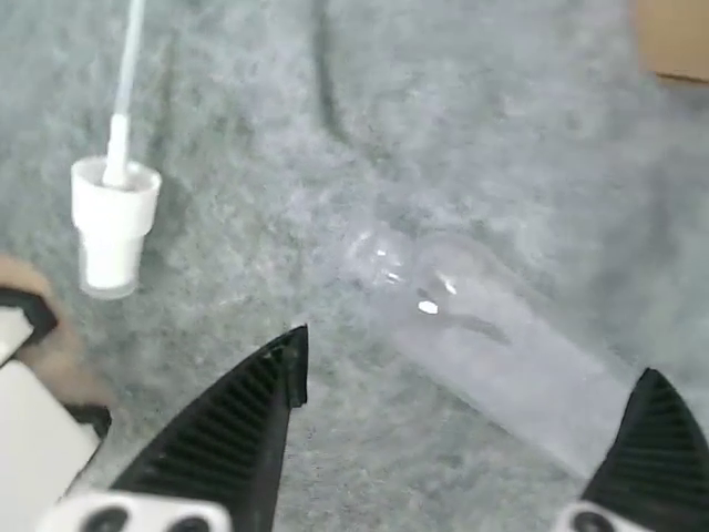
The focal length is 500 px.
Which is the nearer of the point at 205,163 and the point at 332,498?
the point at 205,163

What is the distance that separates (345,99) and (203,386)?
0.392 ft

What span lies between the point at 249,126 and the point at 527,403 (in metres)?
0.14

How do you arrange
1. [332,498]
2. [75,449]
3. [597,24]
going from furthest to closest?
1. [332,498]
2. [75,449]
3. [597,24]

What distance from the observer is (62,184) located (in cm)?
15.9

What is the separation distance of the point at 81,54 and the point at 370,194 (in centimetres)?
9.3

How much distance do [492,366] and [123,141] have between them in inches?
5.74

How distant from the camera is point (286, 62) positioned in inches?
5.66

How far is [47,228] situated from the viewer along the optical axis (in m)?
0.17

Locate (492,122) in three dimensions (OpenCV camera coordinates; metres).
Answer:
(0.039, -0.044, 0.151)

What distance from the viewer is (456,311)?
0.584 feet

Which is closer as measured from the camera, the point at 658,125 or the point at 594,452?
the point at 658,125

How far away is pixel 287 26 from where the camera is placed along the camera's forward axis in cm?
14.0

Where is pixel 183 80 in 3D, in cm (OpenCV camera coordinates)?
(-5.3, -5.4, 14.6)

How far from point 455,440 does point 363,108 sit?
0.14 meters

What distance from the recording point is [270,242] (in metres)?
0.17

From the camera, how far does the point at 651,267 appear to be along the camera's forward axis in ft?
0.56

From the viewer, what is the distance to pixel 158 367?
7.45 inches

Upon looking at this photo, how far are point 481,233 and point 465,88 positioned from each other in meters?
0.05

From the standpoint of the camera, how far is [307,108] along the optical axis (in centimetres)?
14.9

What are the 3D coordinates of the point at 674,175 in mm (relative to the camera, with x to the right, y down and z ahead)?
(98, -29, 158)

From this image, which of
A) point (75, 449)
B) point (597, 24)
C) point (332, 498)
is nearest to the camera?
point (597, 24)
